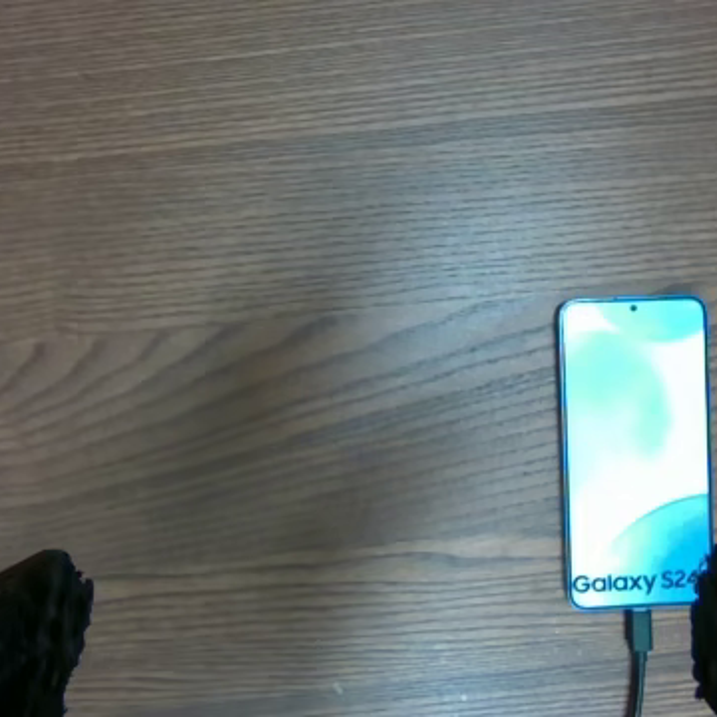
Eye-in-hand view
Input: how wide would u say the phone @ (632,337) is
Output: 7.3 cm
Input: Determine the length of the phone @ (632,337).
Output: 15.7 cm
